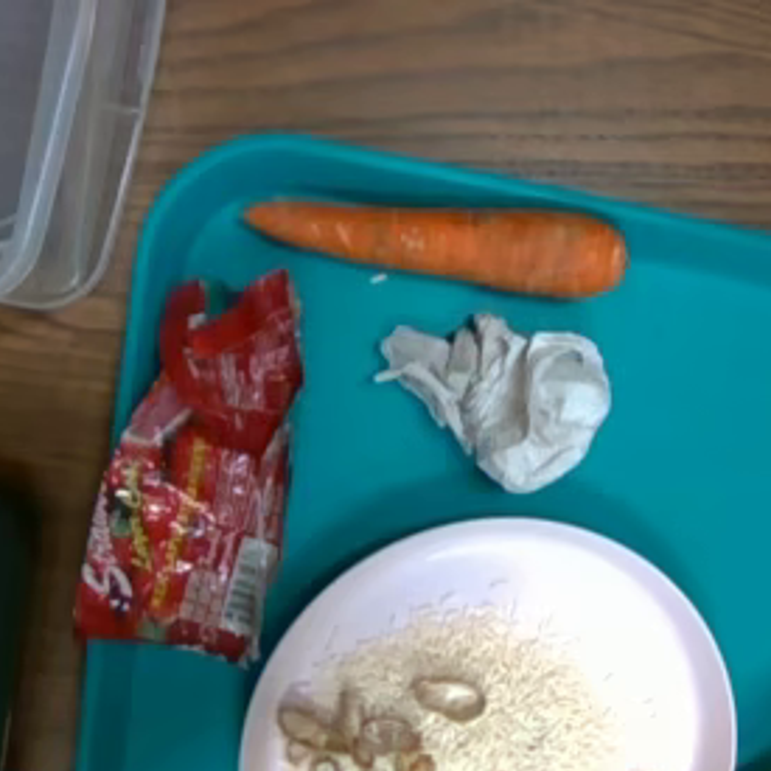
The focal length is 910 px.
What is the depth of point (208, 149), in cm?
30.9
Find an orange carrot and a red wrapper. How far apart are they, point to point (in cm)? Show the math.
Orange carrot: pixel (550, 253), depth ≈ 30.5 cm
Red wrapper: pixel (189, 514), depth ≈ 30.1 cm
Difference across the image ≈ 14.8 cm
Depth difference = 30.5 - 30.1 = 0.4 cm
Distance = √(difference across the image² + depth difference²) = √(14.8² + 0.4²) = 14.8 cm
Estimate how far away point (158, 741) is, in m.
0.332
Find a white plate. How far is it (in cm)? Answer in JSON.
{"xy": [536, 570], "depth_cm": 34.0}
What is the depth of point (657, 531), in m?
0.356
